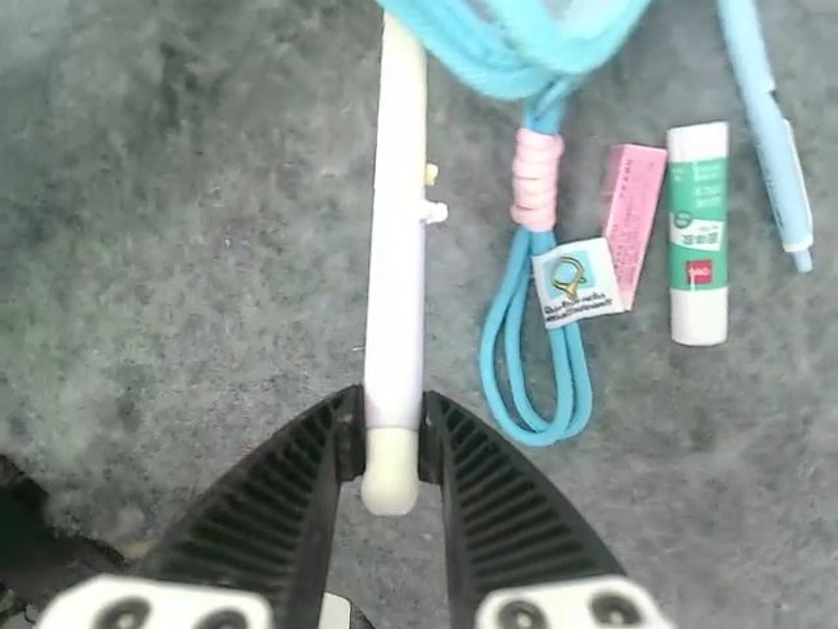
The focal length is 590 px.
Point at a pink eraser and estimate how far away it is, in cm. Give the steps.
Pixel: (631, 223)
Endpoints: (616, 277), (640, 146)
Size in the image = √((640 − 616)² + (277 − 146)²) = 133 px
Actual size ≈ 4.7 cm
Depth = focal length × actual size ÷ size in the image = 590 × 4.7 ÷ 133 = 20.8 cm
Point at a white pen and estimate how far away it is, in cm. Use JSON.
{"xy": [396, 236], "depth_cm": 13.9}
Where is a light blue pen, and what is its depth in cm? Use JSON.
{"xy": [762, 118], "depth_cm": 21.7}
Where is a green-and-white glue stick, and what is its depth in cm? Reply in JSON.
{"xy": [697, 229], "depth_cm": 21.4}
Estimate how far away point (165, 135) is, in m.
0.206
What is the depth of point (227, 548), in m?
0.084
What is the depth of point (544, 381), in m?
0.239
